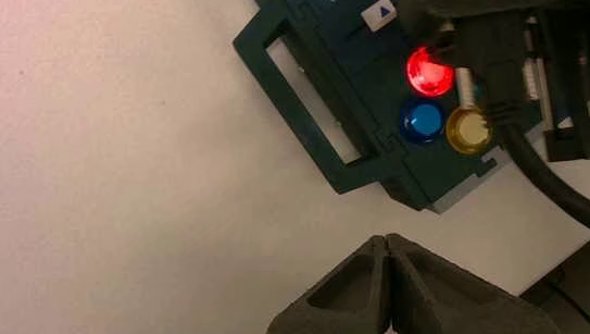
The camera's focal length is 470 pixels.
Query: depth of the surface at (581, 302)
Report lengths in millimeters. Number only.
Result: 517
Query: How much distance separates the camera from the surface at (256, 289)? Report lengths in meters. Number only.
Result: 0.390
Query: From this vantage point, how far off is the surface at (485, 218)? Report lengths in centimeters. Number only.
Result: 39.7
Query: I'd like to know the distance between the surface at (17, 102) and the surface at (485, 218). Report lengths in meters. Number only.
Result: 0.381
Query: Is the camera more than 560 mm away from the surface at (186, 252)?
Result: Nope.
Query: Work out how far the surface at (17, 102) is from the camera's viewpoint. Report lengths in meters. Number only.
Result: 0.373
